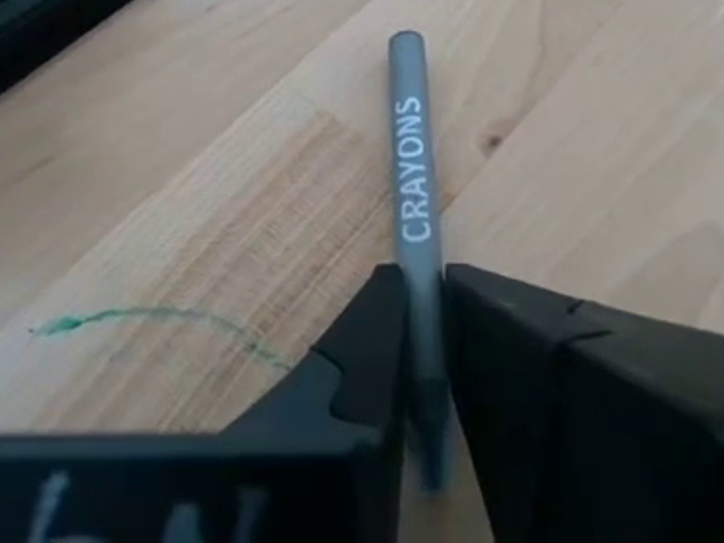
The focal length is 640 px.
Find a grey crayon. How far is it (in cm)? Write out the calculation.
Position in the image: (410, 175)
Edge pixels: (404, 31), (434, 492)
Span in pixels = sqrt((434 - 404)**2 + (492 - 31)**2) = 462 px
Physical span ~ 8.8 cm
Depth = focal length * physical span / span in pixels = 640 * 8.8 / 462 = 12.2 cm
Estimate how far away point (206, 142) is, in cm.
13.0
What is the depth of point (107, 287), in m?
0.114
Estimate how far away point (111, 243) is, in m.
0.119
